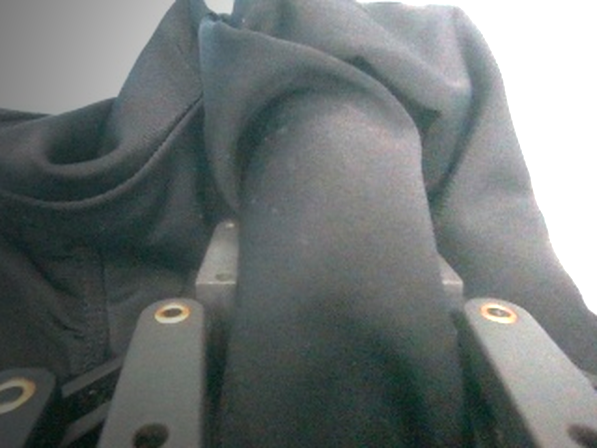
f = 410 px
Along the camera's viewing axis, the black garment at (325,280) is 7.0 cm out.
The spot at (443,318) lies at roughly 7.0 cm from the camera.
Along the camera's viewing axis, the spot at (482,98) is 13.1 cm out.
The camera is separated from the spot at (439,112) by 11.6 cm.
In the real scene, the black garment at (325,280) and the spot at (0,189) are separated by 9.1 cm, point to point.
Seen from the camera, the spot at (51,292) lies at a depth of 11.3 cm.
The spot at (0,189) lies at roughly 10.1 cm from the camera.
